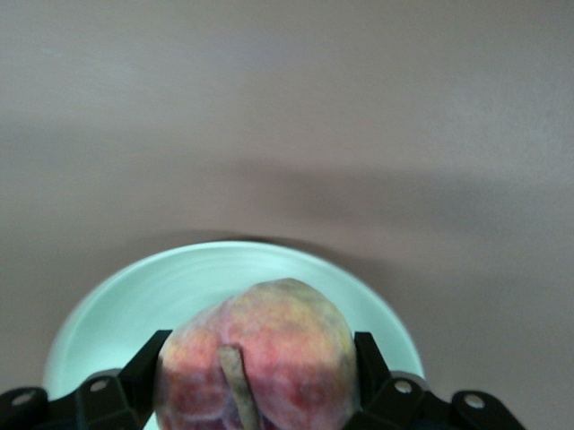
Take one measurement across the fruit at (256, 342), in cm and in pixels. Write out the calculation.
Actual size ≈ 4.3 cm
Edges: (256, 285), (256, 407)
Size in the image = 407 − 285 = 122 px
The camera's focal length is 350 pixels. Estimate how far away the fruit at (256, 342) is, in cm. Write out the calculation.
Distance from the camera = focal length × actual size ÷ size in the image = 350 × 4.3 ÷ 122 = 12.3 cm
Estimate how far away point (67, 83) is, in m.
0.19
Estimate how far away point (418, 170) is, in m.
0.20
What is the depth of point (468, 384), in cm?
23.0
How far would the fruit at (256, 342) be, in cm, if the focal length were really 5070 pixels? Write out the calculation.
Distance from the camera = focal length × actual size ÷ size in the image = 5070 × 4.3 ÷ 122 = 178.7 cm
